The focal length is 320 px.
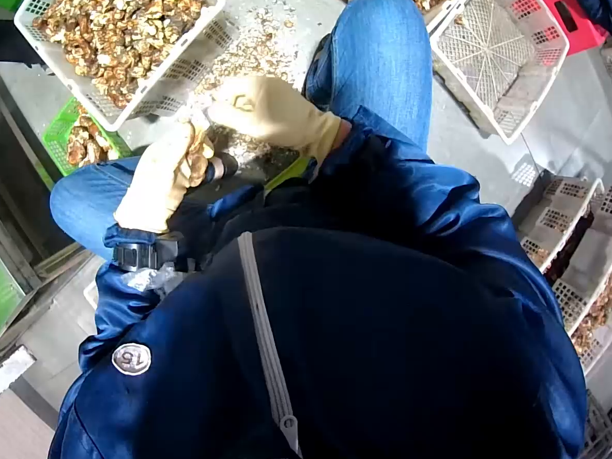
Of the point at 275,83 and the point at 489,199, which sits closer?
the point at 275,83

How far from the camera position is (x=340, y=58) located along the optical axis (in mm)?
392

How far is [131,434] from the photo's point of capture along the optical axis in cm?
14.7

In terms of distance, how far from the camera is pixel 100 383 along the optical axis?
0.567 ft

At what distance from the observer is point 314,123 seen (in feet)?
1.030

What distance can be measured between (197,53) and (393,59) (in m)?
0.469

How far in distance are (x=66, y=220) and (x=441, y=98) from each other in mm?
968

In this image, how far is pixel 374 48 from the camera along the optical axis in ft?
1.120

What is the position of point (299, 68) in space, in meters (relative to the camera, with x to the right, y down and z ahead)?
(-0.003, -0.427, 0.778)

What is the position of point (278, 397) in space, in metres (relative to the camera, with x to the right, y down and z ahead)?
(-0.011, 0.098, 0.167)

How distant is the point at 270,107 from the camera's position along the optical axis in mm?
310

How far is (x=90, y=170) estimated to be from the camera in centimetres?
44.4

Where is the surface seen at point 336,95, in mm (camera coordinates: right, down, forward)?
(51, -188, 429)

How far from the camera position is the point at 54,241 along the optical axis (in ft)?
3.014

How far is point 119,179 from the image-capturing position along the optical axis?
0.456 meters

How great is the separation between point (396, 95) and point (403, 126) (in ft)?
0.136

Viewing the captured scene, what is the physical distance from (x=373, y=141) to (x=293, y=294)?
20.1cm

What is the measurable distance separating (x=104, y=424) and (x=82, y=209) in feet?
1.280

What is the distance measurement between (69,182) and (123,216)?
0.631 feet
